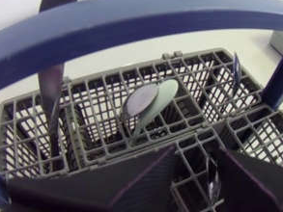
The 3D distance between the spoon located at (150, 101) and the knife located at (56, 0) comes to 7 cm.
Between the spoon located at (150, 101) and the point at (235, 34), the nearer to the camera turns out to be the spoon located at (150, 101).
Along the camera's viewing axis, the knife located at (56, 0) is 8 cm out.
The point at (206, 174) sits 13 cm from the camera.
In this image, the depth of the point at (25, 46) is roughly 5 cm.
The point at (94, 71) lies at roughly 34 cm from the camera.
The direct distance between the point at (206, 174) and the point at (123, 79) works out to 9 cm.
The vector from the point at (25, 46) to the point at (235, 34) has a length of 47 cm.
